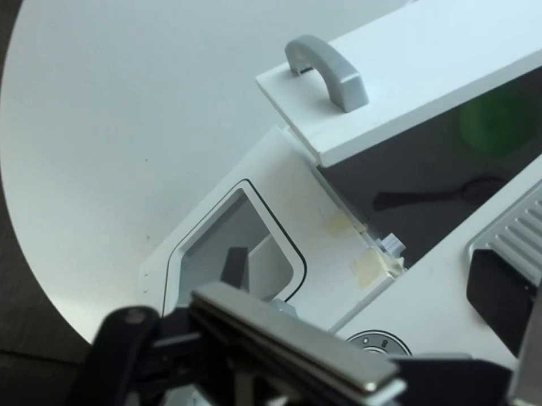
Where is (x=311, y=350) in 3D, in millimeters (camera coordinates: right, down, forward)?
(8, 29, 81)

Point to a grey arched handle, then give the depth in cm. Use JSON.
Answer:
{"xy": [336, 67], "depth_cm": 22.4}

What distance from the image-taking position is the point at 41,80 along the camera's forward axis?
0.473m

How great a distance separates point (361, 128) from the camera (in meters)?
0.206

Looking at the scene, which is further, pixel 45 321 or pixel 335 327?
pixel 45 321

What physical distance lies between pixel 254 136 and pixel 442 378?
1.614 feet

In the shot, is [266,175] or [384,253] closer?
[384,253]

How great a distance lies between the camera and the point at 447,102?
20.1cm

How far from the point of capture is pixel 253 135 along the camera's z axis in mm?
551

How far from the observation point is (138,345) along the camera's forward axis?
0.092 meters

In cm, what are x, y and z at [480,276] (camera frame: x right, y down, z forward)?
(7.0, 2.4, 13.6)

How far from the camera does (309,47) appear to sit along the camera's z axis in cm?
25.3

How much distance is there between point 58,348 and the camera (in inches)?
62.76

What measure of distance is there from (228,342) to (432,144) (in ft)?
1.176

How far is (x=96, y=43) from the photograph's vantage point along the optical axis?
467 millimetres

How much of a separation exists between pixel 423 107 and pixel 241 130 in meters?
0.366

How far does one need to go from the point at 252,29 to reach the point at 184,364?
45.8cm

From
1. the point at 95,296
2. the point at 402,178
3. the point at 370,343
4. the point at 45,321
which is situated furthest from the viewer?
the point at 45,321
